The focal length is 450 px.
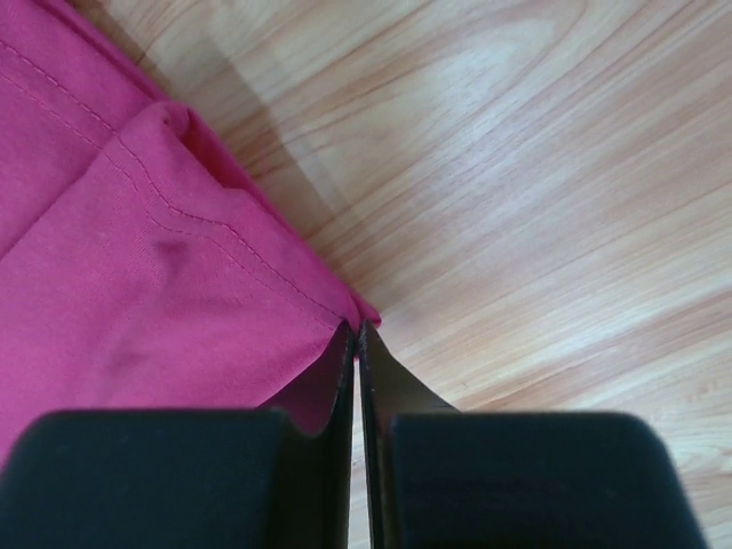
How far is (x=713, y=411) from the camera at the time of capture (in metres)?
0.173

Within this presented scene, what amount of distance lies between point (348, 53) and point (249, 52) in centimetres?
2.5

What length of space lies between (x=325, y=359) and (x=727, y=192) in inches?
4.94

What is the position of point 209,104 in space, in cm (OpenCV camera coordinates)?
(-4.0, -4.5, 11.7)

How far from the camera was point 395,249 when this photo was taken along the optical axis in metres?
0.139

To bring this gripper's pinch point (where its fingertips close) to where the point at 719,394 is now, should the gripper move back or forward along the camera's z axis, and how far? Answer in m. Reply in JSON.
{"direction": "forward", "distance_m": 0.019}

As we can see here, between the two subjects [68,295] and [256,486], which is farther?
[68,295]

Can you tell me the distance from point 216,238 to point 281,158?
31 mm

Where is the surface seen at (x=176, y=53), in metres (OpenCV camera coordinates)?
(-0.046, -0.055, 0.110)

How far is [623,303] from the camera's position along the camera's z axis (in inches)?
5.82

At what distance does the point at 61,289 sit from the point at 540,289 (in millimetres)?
158

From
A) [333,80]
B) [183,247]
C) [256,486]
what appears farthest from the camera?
[183,247]

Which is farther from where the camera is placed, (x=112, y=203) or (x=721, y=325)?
(x=721, y=325)

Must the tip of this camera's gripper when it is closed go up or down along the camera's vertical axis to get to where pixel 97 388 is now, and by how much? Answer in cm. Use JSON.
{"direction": "down", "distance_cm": 2.4}

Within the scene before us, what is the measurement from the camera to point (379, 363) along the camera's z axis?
0.104m

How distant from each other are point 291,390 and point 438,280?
7.2 centimetres

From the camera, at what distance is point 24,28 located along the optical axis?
106 mm

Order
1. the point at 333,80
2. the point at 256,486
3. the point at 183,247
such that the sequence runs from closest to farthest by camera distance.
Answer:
the point at 256,486 < the point at 333,80 < the point at 183,247

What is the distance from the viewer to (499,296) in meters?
0.147

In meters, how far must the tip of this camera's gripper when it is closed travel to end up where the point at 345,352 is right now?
0.037

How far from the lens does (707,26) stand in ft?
0.350

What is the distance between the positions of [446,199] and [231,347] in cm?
8.8

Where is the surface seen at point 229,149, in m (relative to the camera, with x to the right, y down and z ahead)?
(-0.037, -0.034, 0.123)

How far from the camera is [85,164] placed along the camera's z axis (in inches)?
4.84

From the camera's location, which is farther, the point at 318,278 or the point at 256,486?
the point at 318,278

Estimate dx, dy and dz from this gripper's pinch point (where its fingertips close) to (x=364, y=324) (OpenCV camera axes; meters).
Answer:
(0.002, -0.004, -0.010)

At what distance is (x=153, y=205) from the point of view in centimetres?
12.6
